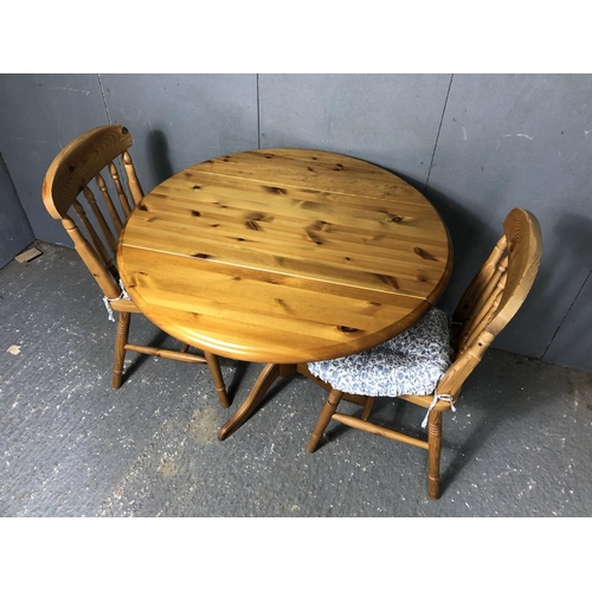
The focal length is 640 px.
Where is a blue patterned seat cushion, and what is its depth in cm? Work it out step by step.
Position in the image: (394, 361)
Opposite edges: (325, 381), (449, 343)
Size in the image = √((449 - 325)² + (381 - 343)²) = 130 px
True size ≈ 36.1 cm
Distance from the camera = focal length · true size / size in the image = 640 · 36.1 / 130 = 177.7 cm
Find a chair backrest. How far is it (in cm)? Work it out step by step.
Position in the image: (493, 296)
Opposite edges: (443, 393), (533, 216)
Size in the image = √((533 - 443)² + (393 - 216)²) = 199 px
True size ≈ 51.5 cm
Distance from the camera = focal length · true size / size in the image = 640 · 51.5 / 199 = 165.6 cm
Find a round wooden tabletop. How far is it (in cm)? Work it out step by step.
Position in the image: (285, 255)
Opposite edges: (117, 257), (451, 255)
Size in the image = √((451 - 117)² + (257 - 255)²) = 334 px
True size ≈ 90.9 cm
Distance from the camera = focal length · true size / size in the image = 640 · 90.9 / 334 = 174.2 cm
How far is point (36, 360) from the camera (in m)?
2.413
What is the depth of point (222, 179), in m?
2.049
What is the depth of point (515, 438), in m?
2.202
